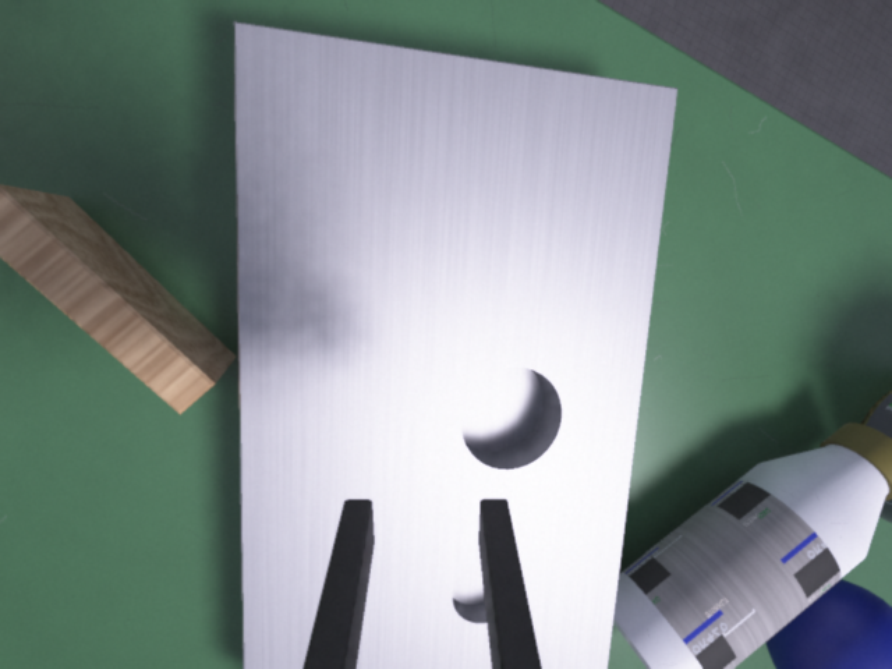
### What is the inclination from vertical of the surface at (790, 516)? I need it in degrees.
35°

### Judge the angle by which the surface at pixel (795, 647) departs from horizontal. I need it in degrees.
88°

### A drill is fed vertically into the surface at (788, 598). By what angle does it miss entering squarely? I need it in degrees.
4°

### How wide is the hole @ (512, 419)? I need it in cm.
3.5 cm

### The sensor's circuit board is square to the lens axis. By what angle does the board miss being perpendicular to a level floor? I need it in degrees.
73°

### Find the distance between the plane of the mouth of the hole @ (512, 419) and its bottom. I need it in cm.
1.5 cm

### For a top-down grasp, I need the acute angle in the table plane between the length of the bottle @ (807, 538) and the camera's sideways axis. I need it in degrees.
33°

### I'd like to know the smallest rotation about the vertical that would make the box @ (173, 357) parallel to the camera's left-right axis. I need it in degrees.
50°

